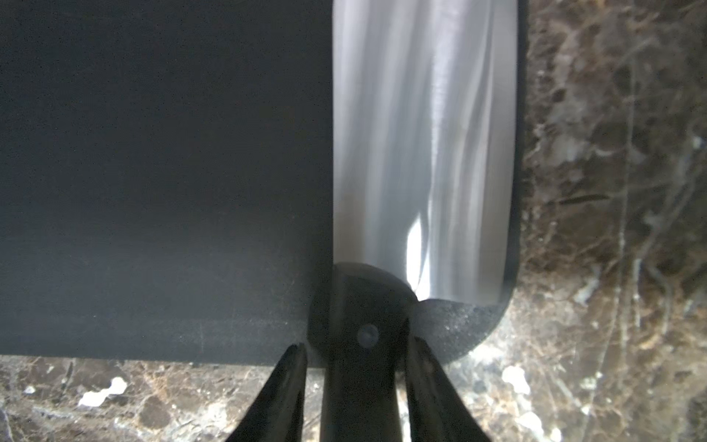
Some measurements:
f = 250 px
What would it take, sideways and vertically, for the arm to point at the small black-handled knife at (420,153), in mm? Roughly is fine.
27 right and 65 up
How far do the arm's fingertips sit from the thin matte black cutting board at (153,172), in mm? Roughly is fine. Leave out the unit.
112
Along the tool's pointing axis, how far past the tip is the small black-handled knife at (420,153), in mm? Roughly is fine. Leave out the unit.
33
